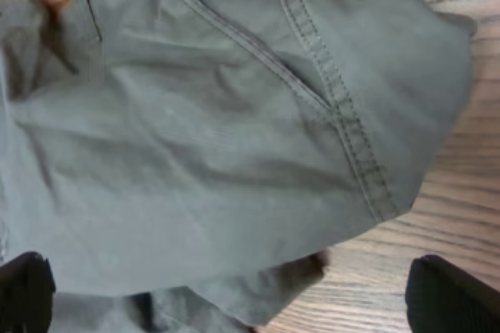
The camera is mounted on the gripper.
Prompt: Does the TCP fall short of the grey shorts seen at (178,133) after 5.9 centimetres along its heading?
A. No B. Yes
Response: B

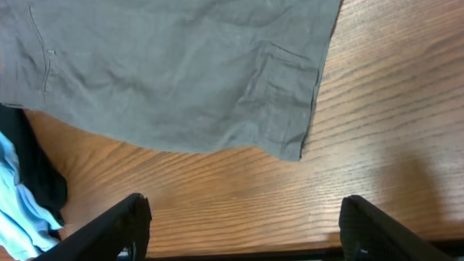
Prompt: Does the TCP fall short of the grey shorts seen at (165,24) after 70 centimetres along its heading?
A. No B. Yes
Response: A

